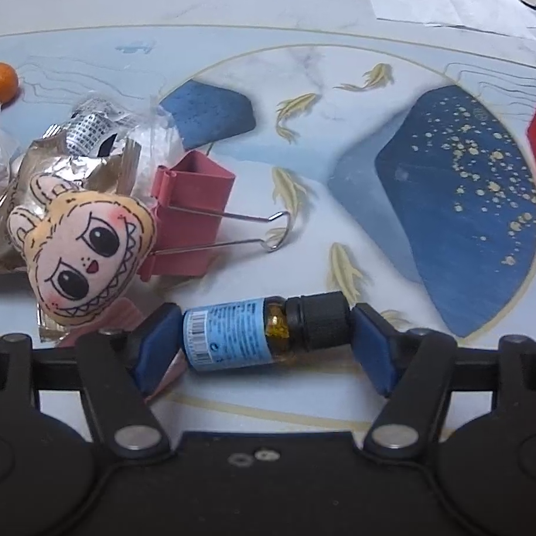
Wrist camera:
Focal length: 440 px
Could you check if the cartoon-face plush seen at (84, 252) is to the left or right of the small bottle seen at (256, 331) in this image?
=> left
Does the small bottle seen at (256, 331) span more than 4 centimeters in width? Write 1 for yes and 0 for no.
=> 0
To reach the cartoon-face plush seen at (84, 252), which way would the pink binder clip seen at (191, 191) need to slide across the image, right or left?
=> left
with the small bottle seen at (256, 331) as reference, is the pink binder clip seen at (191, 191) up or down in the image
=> up
